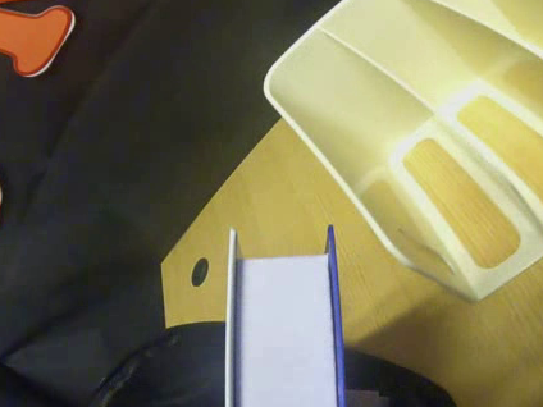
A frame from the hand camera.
Q: What distance is the point at (49, 73) from the camera at?
A: Roughly 483 mm.
Q: distance camera the point at (236, 205)
A: The depth is 710 mm.
Q: I want the one farther from the camera, the point at (233, 401) or the point at (347, 279).
A: The point at (347, 279) is deeper.
Q: Quick one: how much further out is the point at (135, 311) than the point at (443, 360)?
A: Looks like 664 mm.
